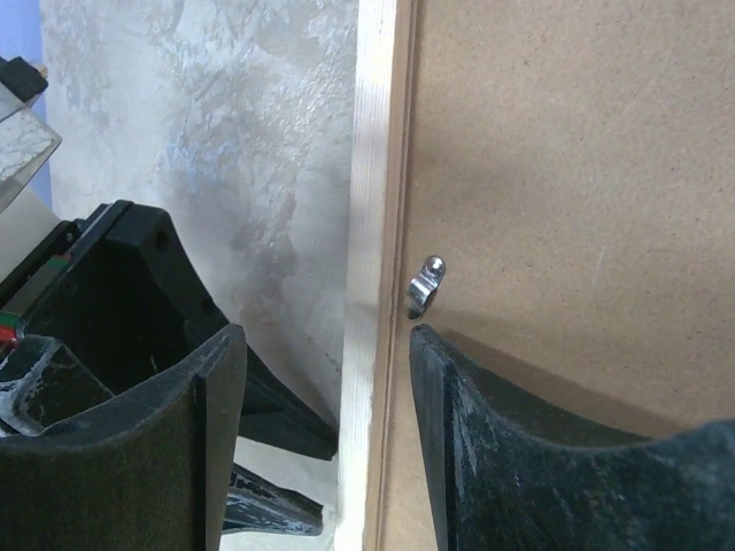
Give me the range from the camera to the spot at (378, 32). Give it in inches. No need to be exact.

6

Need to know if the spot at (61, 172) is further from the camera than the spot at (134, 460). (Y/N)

Y

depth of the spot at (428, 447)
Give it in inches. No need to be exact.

5

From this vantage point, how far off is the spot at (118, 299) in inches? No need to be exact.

6

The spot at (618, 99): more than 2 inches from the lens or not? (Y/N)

Y

